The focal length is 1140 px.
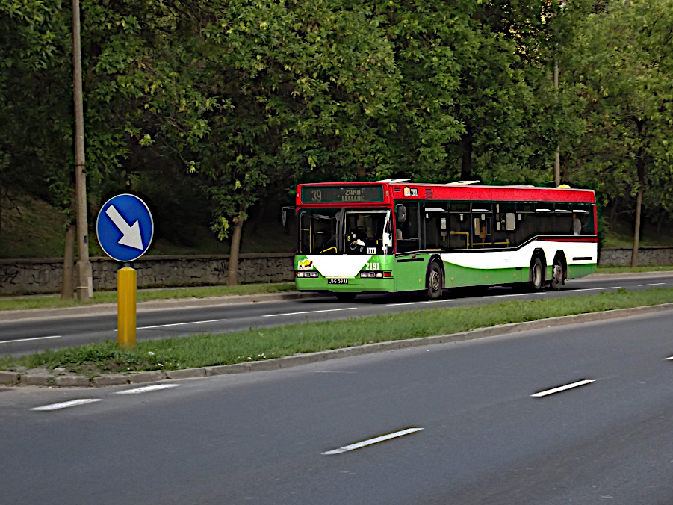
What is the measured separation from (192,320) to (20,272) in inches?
438

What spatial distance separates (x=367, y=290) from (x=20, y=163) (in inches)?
454

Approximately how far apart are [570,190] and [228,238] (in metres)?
13.1

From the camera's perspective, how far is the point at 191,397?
39.1 ft

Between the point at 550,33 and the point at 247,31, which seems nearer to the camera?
the point at 247,31

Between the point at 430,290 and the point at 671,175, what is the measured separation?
25962 mm

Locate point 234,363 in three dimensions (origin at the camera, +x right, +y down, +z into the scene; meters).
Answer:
(-1.26, 1.37, 14.09)

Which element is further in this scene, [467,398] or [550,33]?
[550,33]

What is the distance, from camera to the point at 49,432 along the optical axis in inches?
385

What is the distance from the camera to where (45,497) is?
24.3ft

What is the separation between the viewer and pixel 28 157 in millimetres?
32922

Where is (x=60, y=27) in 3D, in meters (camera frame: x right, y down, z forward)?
(-6.63, -5.42, 27.62)

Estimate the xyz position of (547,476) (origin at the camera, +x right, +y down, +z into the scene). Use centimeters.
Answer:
(151, 160, 811)

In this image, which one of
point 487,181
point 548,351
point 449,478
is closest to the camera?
point 449,478

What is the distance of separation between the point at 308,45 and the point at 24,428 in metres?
24.0

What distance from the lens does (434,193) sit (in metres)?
30.0

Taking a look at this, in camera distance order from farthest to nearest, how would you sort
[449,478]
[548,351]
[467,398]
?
1. [548,351]
2. [467,398]
3. [449,478]

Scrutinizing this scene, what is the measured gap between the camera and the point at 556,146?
139 ft

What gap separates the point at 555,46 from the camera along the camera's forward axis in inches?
1698

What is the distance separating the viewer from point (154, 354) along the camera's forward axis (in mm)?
14085

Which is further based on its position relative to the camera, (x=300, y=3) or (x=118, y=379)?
(x=300, y=3)

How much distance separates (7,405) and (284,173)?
29417mm

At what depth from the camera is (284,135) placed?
3340 centimetres
